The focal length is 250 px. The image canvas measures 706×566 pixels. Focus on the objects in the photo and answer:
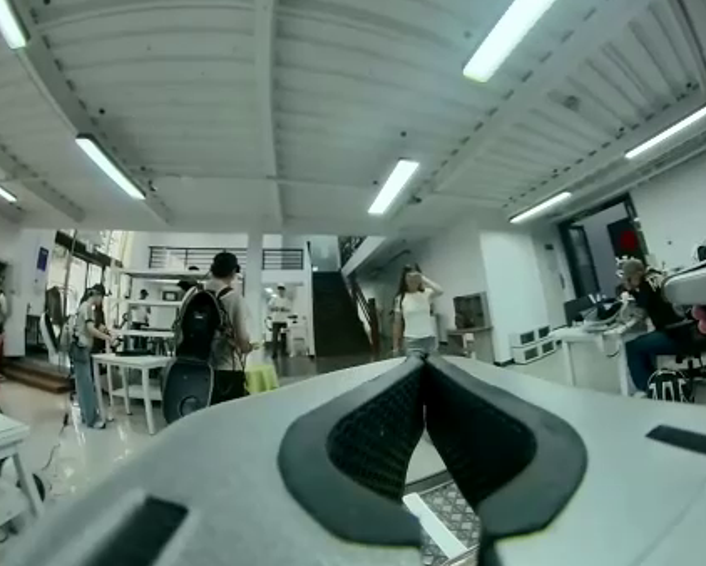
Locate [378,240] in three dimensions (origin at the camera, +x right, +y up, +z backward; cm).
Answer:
(47.6, 79.8, -472.6)

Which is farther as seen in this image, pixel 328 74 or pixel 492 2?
pixel 328 74

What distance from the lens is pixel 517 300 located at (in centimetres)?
377.6

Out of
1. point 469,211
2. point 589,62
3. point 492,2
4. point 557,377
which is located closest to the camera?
point 492,2

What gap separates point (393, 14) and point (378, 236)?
358.6 cm

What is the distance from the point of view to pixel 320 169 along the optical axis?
2857 millimetres

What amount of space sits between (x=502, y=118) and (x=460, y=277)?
3.02 meters

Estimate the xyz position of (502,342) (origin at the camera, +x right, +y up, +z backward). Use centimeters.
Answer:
(230.1, -103.4, -358.1)

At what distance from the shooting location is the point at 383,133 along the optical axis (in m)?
2.18

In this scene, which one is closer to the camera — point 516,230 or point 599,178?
point 599,178

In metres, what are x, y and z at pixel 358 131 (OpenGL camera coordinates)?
(0.003, 1.443, -2.174)

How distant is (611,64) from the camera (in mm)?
882

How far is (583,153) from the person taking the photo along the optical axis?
219.5 centimetres

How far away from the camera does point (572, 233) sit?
12.970 feet

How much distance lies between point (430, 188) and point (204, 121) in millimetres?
2653

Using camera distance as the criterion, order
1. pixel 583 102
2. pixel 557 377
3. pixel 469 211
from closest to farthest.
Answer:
pixel 583 102
pixel 557 377
pixel 469 211

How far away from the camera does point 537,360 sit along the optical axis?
132.29 inches

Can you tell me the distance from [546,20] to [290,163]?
2756mm

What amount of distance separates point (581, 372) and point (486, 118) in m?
3.22

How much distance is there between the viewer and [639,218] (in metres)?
2.64

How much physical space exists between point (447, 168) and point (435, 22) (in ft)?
5.78

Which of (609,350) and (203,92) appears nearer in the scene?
(609,350)

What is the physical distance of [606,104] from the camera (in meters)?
1.32
